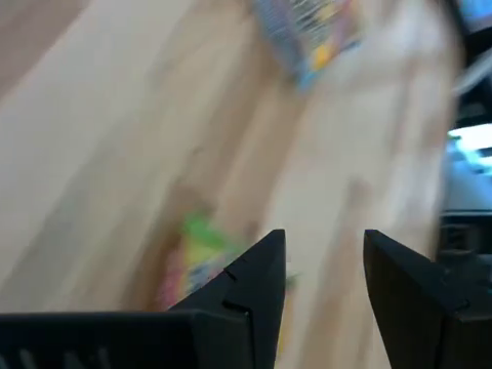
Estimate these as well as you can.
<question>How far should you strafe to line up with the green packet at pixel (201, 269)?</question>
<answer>left 0.069 m</answer>
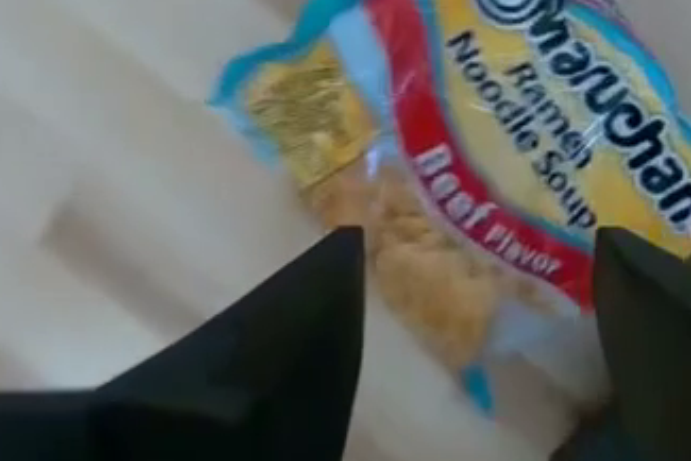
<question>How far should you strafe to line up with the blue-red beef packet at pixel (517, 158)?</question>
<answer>right 0.017 m</answer>
